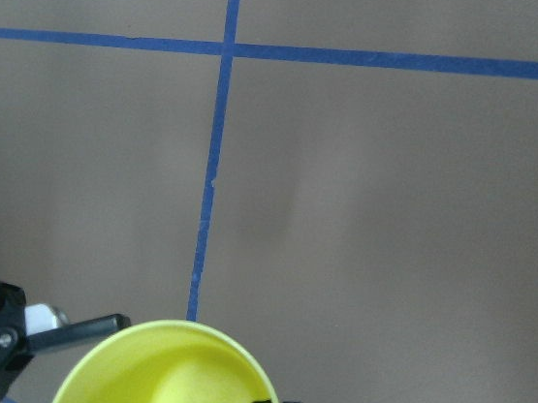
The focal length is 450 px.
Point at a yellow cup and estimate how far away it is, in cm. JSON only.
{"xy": [158, 370], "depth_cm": 20.2}
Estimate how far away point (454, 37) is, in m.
0.278
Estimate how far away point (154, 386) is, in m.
0.204
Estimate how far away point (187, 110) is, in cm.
36.7
